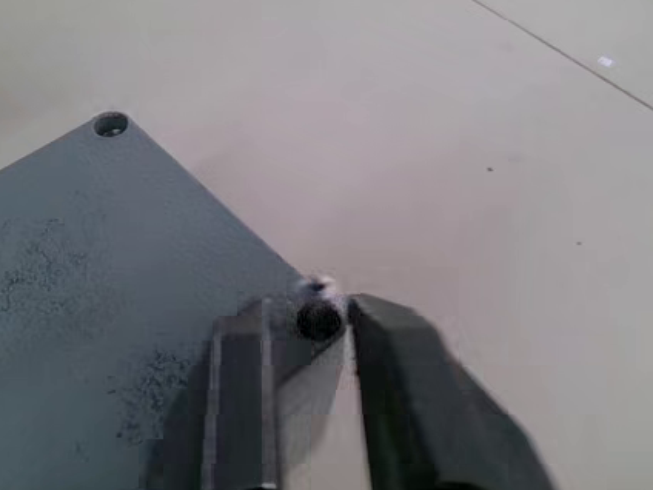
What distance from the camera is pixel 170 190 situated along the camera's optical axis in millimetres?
121

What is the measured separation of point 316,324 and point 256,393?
0.029 meters

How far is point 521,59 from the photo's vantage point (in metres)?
0.247

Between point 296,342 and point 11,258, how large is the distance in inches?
2.25

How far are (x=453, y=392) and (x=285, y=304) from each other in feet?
0.129

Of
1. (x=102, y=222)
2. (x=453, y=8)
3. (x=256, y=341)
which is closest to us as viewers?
(x=256, y=341)

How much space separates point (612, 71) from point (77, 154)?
0.669ft

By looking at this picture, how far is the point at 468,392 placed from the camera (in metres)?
0.073

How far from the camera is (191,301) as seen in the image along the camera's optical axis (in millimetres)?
105

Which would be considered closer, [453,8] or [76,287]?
[76,287]

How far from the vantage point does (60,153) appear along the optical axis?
124mm

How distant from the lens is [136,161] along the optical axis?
12.5cm

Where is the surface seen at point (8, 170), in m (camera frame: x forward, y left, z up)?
(0.121, 0.066, 0.016)

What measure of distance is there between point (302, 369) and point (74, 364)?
38mm

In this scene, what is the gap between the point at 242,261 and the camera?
0.109 metres

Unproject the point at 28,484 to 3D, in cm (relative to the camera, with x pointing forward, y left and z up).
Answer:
(8.3, 4.4, -3.5)

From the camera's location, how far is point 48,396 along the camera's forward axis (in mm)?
94

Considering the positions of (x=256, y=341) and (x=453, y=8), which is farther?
(x=453, y=8)

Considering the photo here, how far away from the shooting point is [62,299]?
0.345 feet

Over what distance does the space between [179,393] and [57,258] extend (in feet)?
0.133

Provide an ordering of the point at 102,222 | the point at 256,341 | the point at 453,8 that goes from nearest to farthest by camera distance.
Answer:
1. the point at 256,341
2. the point at 102,222
3. the point at 453,8

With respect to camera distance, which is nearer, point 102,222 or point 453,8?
point 102,222

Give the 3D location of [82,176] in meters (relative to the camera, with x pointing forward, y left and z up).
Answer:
(0.122, 0.051, 0.014)
